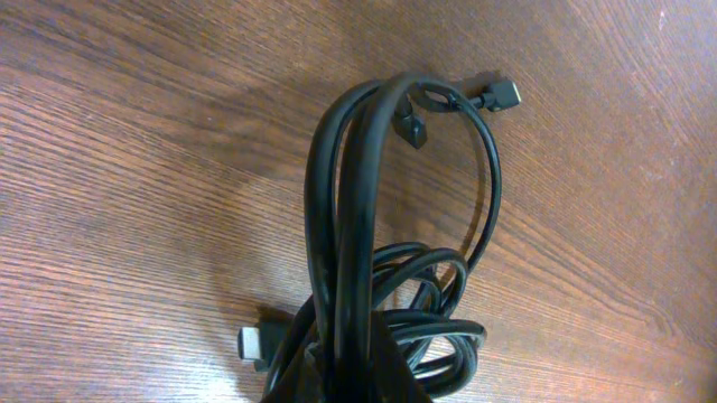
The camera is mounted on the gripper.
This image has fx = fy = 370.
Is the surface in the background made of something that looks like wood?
Yes, it has a wood grain.

Distance of pixel 547,326 from camera < 100 mm? Reply YES or NO.
NO

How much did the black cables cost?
I can't tell that from a photo.

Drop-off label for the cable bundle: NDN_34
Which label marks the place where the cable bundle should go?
NDN_34

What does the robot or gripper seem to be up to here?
It seems to be handling a bundle of black cables on a wooden surface.

Depth of the pale-tipped plug at pixel 255,341 from the viewer? No need to be exact.
168 mm

Where along the depth axis is pixel 343,244, counting from the camera? No need to be exact.
73 mm

